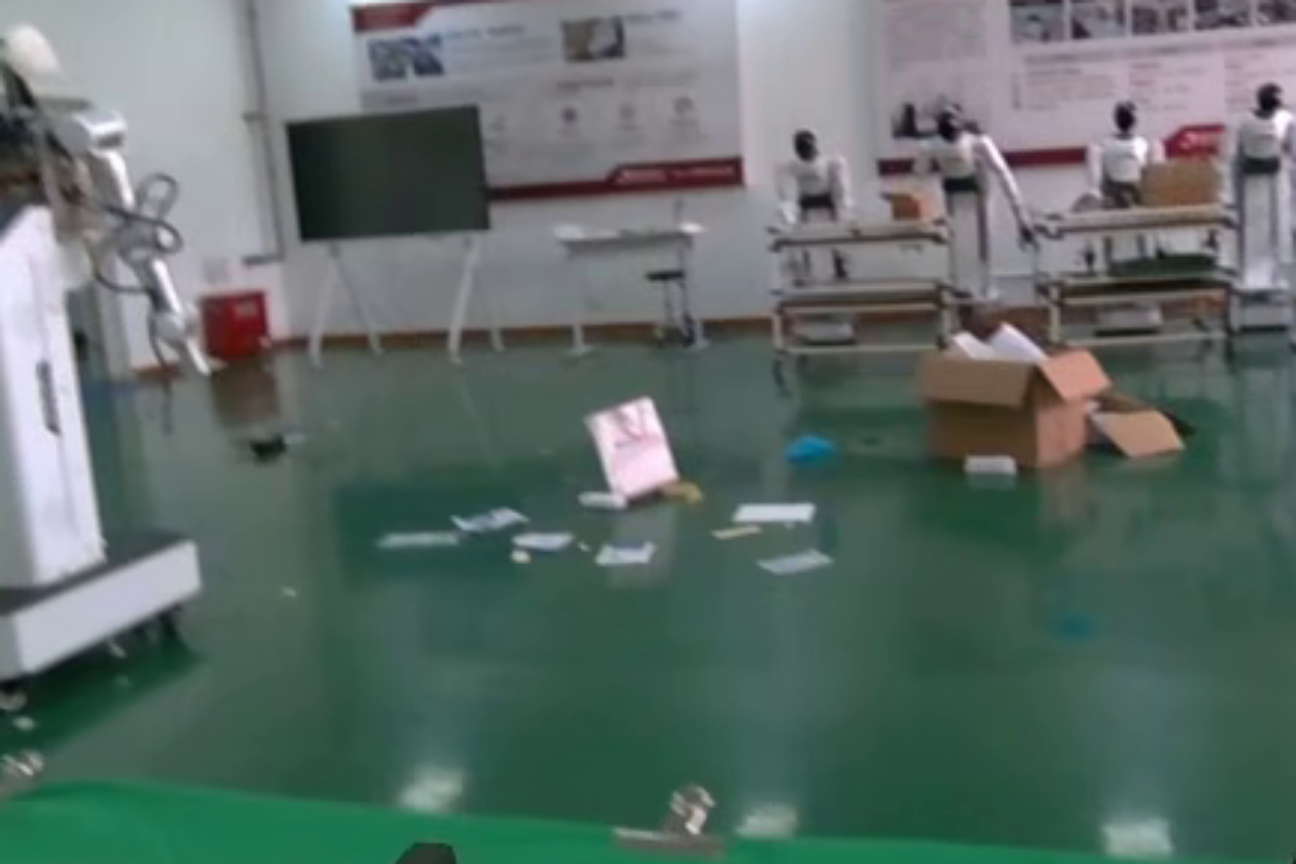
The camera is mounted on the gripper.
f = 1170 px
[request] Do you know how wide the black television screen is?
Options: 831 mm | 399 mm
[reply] 831 mm
